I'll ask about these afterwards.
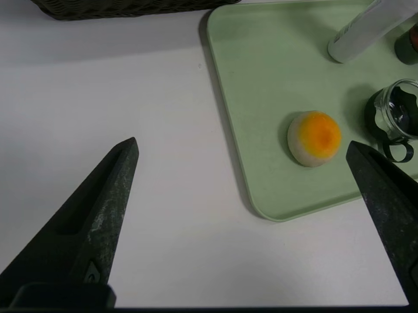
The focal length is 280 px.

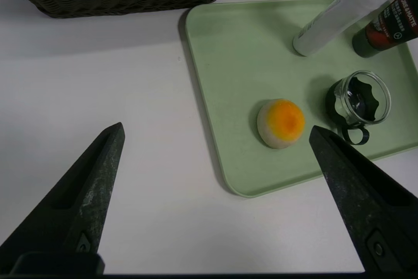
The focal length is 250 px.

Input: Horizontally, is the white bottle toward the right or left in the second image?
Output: Right
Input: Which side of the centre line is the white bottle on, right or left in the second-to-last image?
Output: Right
